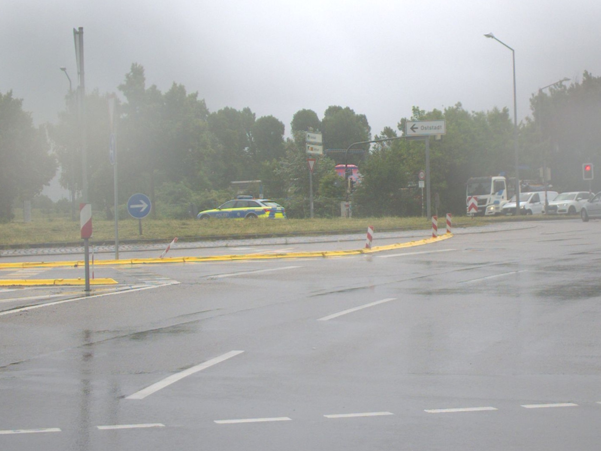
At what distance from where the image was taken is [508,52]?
4484 centimetres

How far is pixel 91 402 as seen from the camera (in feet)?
68.8

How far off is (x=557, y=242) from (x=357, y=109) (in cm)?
1360

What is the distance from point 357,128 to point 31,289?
25078mm

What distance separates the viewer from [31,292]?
20.8 meters

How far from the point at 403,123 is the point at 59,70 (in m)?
25.7

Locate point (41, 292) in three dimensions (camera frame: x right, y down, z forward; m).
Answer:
(-3.64, 0.94, 20.80)

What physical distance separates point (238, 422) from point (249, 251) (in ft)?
71.8

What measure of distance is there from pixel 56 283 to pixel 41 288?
1.44 feet

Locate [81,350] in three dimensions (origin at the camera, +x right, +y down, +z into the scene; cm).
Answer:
(-310, 175, 2091)

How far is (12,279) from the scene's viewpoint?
72.4 ft

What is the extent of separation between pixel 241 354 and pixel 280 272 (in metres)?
11.3

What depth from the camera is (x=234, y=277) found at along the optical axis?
23346mm

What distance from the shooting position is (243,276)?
76.2ft

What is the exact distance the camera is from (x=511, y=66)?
45.1 metres

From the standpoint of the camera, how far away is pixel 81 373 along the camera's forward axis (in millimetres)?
20814

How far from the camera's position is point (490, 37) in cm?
4495

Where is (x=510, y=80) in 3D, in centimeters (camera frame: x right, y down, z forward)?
(649, -447, 4529)
